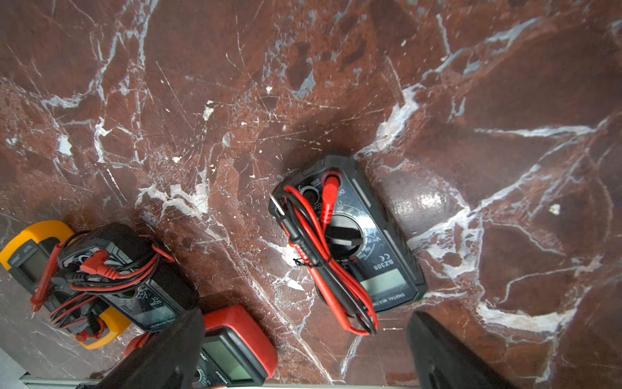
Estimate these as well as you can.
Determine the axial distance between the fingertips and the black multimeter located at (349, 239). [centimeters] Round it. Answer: 5cm.
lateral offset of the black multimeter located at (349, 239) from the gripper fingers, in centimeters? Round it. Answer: 3cm to the right.
